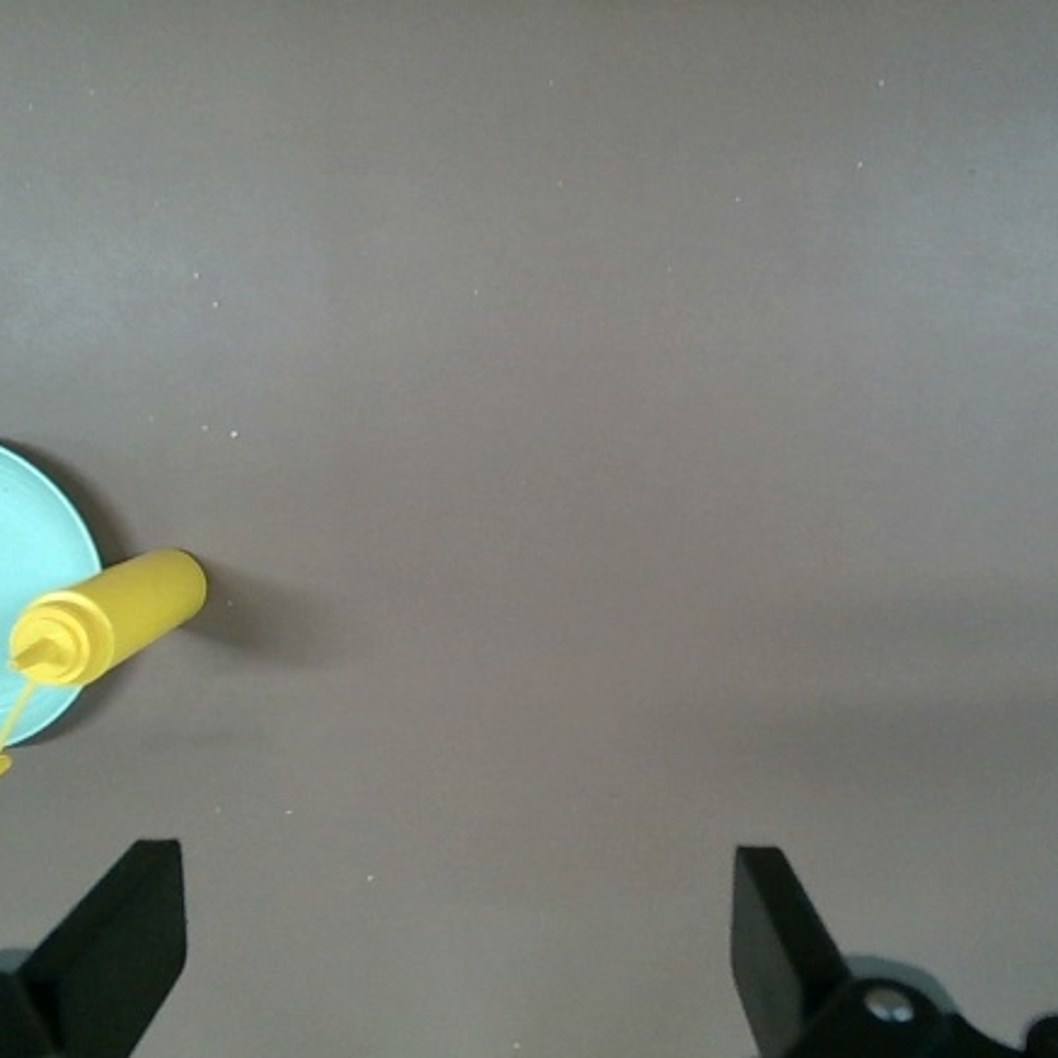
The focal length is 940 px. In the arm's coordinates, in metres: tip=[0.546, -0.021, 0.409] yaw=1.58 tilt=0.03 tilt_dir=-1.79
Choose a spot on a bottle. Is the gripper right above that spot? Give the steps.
Bottle: at (90, 625)
Going straight down, the gripper lands at: (522, 551)
Gap right in the picture ≈ -0.199 m
Gap up in the picture ≈ -0.014 m
Picture right, in the arm's axes = (cos(yaw), sin(yaw)) = (cos(1.58), sin(1.58)) = (-0.009, 1.000)
Picture up, in the arm's axes = (-sin(yaw), cos(yaw)) = (-1.000, -0.009)
Move = gap right × picture right + gap up × picture up = -0.199 × (-0.009, 1.000) + (-0.014) × (-1.000, -0.009) = (0.016, -0.199) m
New position = tip + move = (0.546, -0.021) + (0.016, -0.199) = (0.562, -0.220) m
Distance to move = √(0.016² + (-0.199)²) = 0.200 m
Lined up (within 0.02 m)? 0.200 ≥ 0.02, so no
